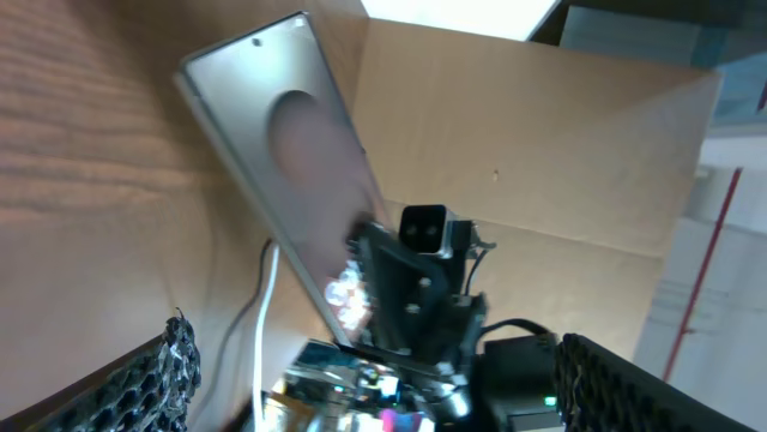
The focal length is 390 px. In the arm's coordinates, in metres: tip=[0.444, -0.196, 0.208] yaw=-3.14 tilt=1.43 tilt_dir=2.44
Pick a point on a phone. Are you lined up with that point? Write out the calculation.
Phone: at (257, 84)
Where the gripper would land if it went straight down: left of the picture
Offset right in the picture ≈ 0.099 m
Offset up in the picture ≈ -0.029 m
Picture right, in the arm's axes = (cos(yaw), sin(yaw)) = (cos(-3.14), sin(-3.14)) = (-1.000, -0.002)
Picture up, in the arm's axes = (-sin(yaw), cos(yaw)) = (0.002, -1.000)
Move = offset right × picture right + offset up × picture up = 0.099 × (-1.000, -0.002) + (-0.029) × (0.002, -1.000) = (-0.099, 0.029) m
New position = tip + move = (0.444, -0.196) + (-0.099, 0.029) = (0.345, -0.167) m
Distance to move = √((-0.099)² + 0.029²) = 0.103 m
Lined up (within 0.02 m)? 0.103 ≥ 0.02, so no
